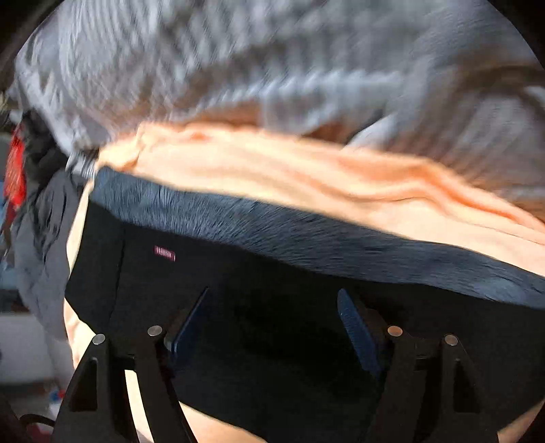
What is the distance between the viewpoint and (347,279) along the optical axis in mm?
117

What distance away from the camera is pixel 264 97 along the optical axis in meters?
0.131

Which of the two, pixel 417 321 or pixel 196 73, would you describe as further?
pixel 196 73

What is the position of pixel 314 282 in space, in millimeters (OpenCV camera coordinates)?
(25, 30, 121)

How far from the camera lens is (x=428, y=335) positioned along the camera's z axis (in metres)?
0.081

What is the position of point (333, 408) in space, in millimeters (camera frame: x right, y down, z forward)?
(34, 99, 84)

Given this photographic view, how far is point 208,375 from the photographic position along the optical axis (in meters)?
0.109

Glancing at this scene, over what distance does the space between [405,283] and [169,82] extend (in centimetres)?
25.7

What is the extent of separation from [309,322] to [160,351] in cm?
8.2

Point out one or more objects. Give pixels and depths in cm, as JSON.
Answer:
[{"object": "peach sheet", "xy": [307, 177], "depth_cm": 12.9}, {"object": "black pants", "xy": [273, 341], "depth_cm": 11.4}]

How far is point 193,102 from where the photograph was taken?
15.5 cm

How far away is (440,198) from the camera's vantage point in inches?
3.79

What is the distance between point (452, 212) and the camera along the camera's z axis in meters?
0.092

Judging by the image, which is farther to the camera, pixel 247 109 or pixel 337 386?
pixel 247 109

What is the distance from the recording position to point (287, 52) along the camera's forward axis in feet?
0.346

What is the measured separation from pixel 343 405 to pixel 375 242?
0.097 m

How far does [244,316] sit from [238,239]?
0.052 metres

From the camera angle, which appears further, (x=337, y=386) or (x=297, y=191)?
(x=297, y=191)
